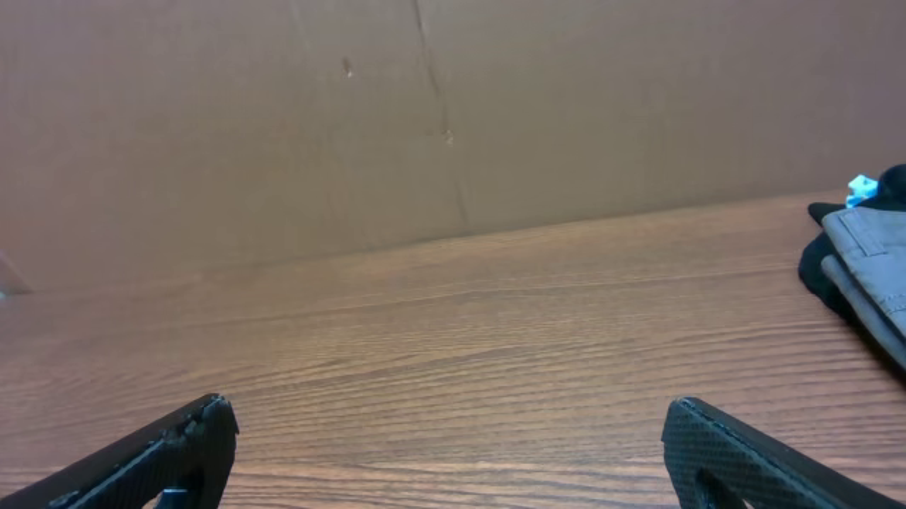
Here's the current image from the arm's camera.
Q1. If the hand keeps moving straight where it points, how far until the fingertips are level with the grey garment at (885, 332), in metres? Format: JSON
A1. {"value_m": 0.18}

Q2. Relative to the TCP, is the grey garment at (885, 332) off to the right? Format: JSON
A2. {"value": true}

